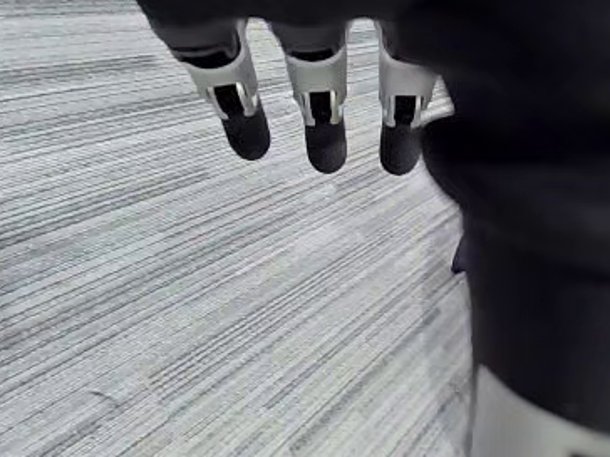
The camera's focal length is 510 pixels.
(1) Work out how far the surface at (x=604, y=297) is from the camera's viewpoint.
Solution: 0.058 m
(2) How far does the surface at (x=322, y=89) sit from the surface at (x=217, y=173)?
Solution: 0.588 m
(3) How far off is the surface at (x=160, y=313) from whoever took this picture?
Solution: 0.600 m
